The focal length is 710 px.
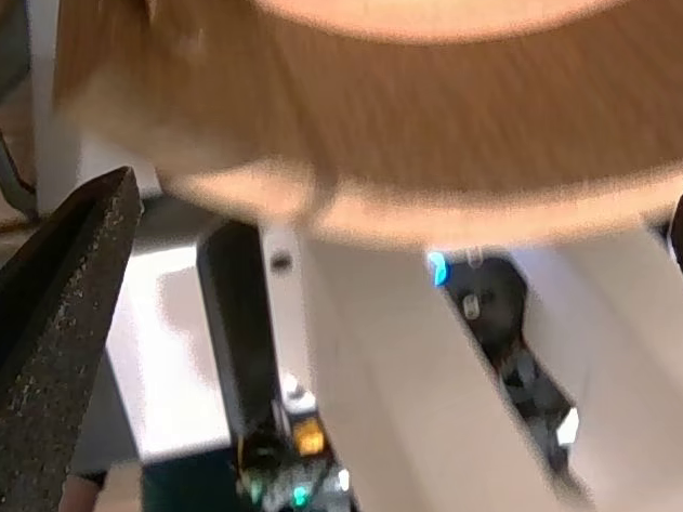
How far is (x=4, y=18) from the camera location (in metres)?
0.535

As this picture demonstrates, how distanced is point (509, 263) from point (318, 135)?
19.8 cm

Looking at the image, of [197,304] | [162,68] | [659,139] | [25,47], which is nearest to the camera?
[162,68]

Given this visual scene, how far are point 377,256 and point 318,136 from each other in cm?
10.2

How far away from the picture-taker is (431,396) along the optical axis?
26.1 centimetres

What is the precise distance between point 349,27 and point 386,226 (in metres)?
0.103

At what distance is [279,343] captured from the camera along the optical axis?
404 mm

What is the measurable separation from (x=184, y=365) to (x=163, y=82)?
0.220 m

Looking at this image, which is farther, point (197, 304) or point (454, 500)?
point (197, 304)

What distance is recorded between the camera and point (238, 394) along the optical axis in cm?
41.2

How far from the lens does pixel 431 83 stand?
283 mm

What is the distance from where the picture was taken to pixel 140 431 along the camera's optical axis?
407 millimetres

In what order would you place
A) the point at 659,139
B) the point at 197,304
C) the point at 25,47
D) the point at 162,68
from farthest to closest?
the point at 25,47 > the point at 197,304 > the point at 659,139 > the point at 162,68

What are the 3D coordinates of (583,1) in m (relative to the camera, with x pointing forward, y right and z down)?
(0.305, 0.107, -0.112)

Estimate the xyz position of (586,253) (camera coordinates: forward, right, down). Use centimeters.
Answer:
(31.7, 11.0, -0.1)

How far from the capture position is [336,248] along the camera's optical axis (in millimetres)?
335

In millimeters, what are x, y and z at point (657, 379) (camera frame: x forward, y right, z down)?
(262, 117, 46)

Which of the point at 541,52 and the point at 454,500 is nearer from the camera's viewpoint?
the point at 454,500

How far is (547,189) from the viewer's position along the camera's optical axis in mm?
249

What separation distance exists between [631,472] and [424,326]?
112 millimetres

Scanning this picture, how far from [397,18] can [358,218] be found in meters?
0.110

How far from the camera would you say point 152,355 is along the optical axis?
0.375 m
